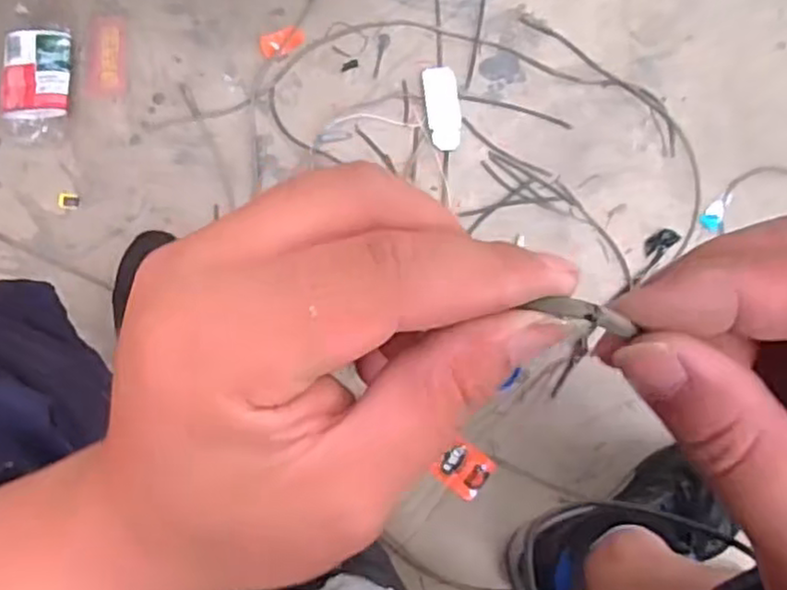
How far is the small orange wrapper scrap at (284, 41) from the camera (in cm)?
76.7
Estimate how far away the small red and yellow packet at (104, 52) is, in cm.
77.9
